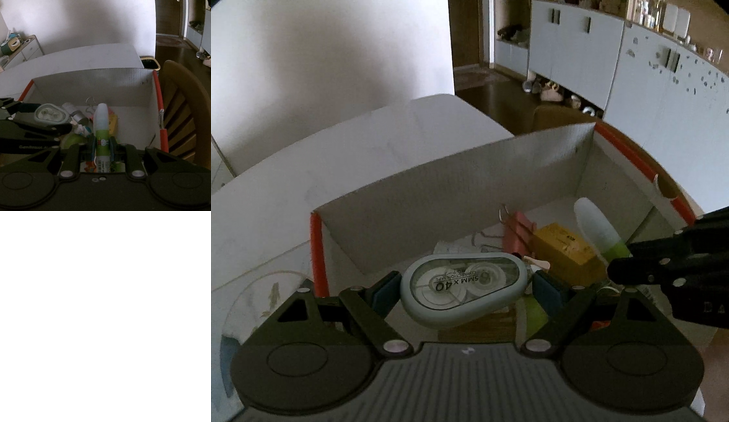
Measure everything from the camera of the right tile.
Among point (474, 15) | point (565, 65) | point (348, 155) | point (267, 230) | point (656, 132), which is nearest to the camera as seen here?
point (267, 230)

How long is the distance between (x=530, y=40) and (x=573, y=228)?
2.136 m

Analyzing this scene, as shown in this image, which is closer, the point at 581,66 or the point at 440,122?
the point at 440,122

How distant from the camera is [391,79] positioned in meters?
0.960

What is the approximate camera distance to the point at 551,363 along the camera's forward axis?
0.051 m

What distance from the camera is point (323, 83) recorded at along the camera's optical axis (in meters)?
0.794

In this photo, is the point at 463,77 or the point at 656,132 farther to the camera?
the point at 463,77

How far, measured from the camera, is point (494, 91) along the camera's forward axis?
6.834 feet

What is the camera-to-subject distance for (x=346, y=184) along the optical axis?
323 mm

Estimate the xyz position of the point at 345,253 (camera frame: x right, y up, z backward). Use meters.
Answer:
(-0.108, -0.035, -0.191)

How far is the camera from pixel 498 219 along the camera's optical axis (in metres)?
0.260

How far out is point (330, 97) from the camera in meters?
0.858

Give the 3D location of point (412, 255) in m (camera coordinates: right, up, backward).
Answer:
(-0.056, -0.042, -0.238)

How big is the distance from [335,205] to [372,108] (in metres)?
1.053

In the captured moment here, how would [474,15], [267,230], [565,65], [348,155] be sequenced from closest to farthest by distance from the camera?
[267,230]
[348,155]
[565,65]
[474,15]

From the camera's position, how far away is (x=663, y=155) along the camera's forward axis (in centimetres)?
118.5

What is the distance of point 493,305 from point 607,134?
203mm

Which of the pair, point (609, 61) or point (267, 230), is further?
point (609, 61)

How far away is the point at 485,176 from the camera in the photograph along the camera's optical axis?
0.693ft

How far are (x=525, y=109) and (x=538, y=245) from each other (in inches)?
75.82

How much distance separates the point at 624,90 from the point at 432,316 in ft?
5.832

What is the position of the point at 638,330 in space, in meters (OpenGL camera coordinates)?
(0.054, -0.037, -0.055)

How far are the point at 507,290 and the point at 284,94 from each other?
45.06 inches
